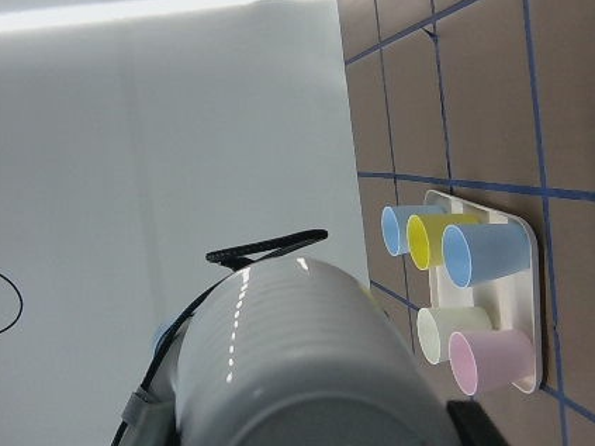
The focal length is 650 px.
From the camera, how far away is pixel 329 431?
11.8 centimetres

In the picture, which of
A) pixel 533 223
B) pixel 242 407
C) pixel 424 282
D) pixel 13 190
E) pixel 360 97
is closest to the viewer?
pixel 242 407

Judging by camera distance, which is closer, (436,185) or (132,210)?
(436,185)

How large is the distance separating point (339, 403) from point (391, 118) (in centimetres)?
108.8

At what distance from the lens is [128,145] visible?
1.943m

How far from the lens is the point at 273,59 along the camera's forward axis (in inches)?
77.70

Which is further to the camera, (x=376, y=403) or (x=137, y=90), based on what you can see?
(x=137, y=90)

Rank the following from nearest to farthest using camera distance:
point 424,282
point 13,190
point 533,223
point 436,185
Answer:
1. point 533,223
2. point 436,185
3. point 424,282
4. point 13,190

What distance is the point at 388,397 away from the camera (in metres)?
0.121

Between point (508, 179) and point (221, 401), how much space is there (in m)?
0.744

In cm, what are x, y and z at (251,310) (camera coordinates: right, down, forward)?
(-1.1, 2.0, 14.9)

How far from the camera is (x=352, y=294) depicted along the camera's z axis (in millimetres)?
163

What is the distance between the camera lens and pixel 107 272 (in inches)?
78.38

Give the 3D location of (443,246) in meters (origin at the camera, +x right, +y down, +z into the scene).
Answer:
(0.180, 0.029, 0.821)

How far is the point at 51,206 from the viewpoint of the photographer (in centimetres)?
193.4

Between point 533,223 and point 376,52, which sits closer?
point 533,223

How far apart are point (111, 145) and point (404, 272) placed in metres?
1.082

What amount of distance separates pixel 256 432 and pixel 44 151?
1955mm

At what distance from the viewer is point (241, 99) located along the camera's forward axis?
1.976m

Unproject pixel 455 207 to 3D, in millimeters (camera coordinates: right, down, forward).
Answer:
(227, -23, 959)

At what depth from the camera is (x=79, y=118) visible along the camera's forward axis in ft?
6.261

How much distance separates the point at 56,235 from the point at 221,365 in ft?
6.412

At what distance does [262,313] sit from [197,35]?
1.896m
